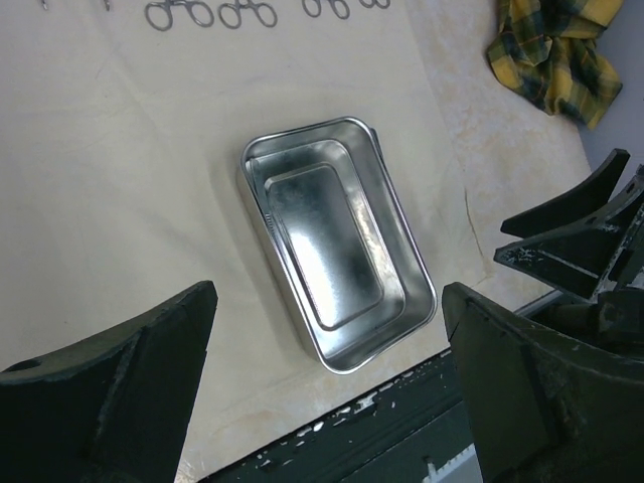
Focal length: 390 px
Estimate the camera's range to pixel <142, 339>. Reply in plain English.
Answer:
94 mm from the camera.
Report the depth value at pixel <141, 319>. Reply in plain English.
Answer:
The camera is 106 mm from pixel <141, 319>.
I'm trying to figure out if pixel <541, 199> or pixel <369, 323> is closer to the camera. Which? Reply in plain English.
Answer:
I'd say pixel <369, 323>.
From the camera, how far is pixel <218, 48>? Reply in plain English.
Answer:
It's about 409 mm away.
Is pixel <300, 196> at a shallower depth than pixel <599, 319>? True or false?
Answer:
True
